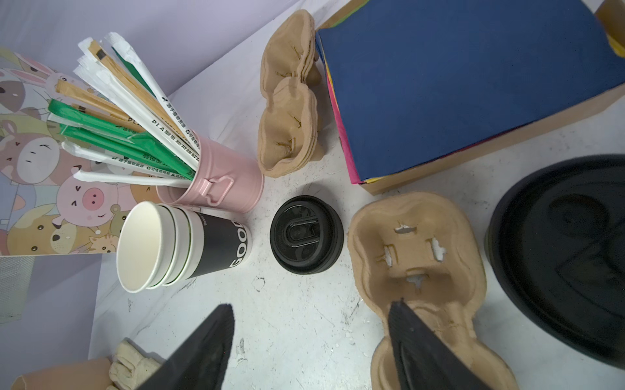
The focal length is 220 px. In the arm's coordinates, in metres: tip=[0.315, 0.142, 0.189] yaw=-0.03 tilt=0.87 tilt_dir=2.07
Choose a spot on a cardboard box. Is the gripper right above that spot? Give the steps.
Cardboard box: at (548, 125)
Where the gripper would land: (389, 279)
Gap right in the image ≈ 0.139 m
Gap up in the image ≈ 0.122 m
Image right, in the arm's axes = (cos(yaw), sin(yaw)) = (cos(-0.03), sin(-0.03)) = (1.000, -0.030)
Image up, in the arm's axes = (-sin(yaw), cos(yaw)) = (0.030, 1.000)
Move = gap right · image right + gap up · image up = 0.139 · (1.000, -0.030) + 0.122 · (0.030, 1.000) = (0.143, 0.118) m
New position = tip + move = (0.315, 0.142) + (0.143, 0.118) = (0.458, 0.260) m
Length of the move = √(0.143² + 0.118²) = 0.185 m
Lined up (within 0.02 m)? 0.185 ≥ 0.02, so no
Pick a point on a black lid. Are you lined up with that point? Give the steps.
Black lid: at (554, 247)
Where the gripper would land: (389, 279)
Gap right in the image ≈ 0.097 m
Gap up in the image ≈ 0.028 m
Image right, in the arm's axes = (cos(yaw), sin(yaw)) = (cos(-0.03), sin(-0.03)) = (1.000, -0.030)
Image up, in the arm's axes = (-sin(yaw), cos(yaw)) = (0.030, 1.000)
Move = gap right · image right + gap up · image up = 0.097 · (1.000, -0.030) + 0.028 · (0.030, 1.000) = (0.098, 0.025) m
New position = tip + move = (0.315, 0.142) + (0.098, 0.025) = (0.413, 0.167) m
Length of the move = √(0.098² + 0.025²) = 0.101 m
Lined up (within 0.02 m)? 0.101 ≥ 0.02, so no
